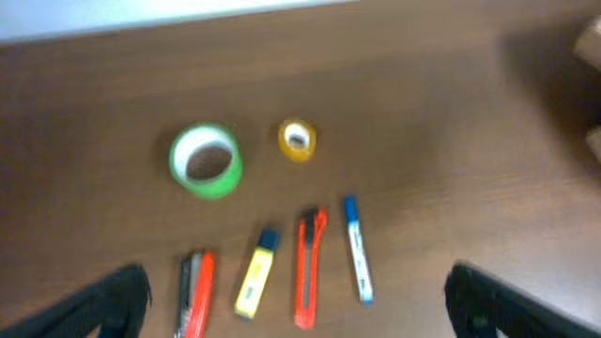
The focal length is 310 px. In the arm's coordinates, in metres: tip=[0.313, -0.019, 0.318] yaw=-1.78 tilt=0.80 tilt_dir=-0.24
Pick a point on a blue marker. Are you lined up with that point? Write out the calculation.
Blue marker: pixel (355, 249)
Going straight down, the gripper lands at: (292, 277)
Offset right in the image ~ 0.083 m
Offset up in the image ~ 0.036 m
Image right, in the arm's axes = (cos(yaw), sin(yaw)) = (cos(-1.78), sin(-1.78)) = (-0.208, -0.978)
Image up, in the arm's axes = (-sin(yaw), cos(yaw)) = (0.978, -0.208)
Move = offset right * image right + offset up * image up = 0.083 * (-0.208, -0.978) + 0.036 * (0.978, -0.208) = (0.018, -0.089) m
Target = tip + move = (0.313, -0.019) + (0.018, -0.089) = (0.331, -0.108) m
Length of the move = sqrt(0.018**2 + (-0.089)**2) = 0.091 m
Lined up (within 0.02 m)? 0.091 >= 0.02, so no
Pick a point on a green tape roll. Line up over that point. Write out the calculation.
Green tape roll: pixel (206, 161)
Going straight down, the gripper lands at: (292, 277)
Offset right in the image ~ -0.131 m
Offset up in the image ~ 0.161 m
Image right, in the arm's axes = (cos(yaw), sin(yaw)) = (cos(-1.78), sin(-1.78)) = (-0.208, -0.978)
Image up, in the arm's axes = (-sin(yaw), cos(yaw)) = (0.978, -0.208)
Move = offset right * image right + offset up * image up = -0.131 * (-0.208, -0.978) + 0.161 * (0.978, -0.208) = (0.185, 0.095) m
Target = tip + move = (0.313, -0.019) + (0.185, 0.095) = (0.498, 0.076) m
Length of the move = sqrt(0.185**2 + 0.095**2) = 0.208 m
Lined up before the move (within 0.02 m)? 0.208 >= 0.02, so no
